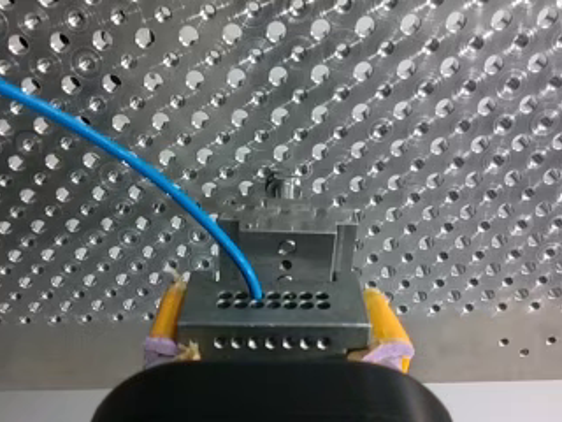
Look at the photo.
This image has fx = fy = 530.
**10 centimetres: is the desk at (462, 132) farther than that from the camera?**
yes

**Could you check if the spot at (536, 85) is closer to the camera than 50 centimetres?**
yes

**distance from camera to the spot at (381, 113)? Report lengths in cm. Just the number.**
26.4

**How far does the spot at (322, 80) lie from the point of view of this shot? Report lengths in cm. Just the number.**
25.6

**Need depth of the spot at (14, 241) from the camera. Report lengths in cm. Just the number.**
30.5

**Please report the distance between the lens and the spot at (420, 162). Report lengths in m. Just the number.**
0.279

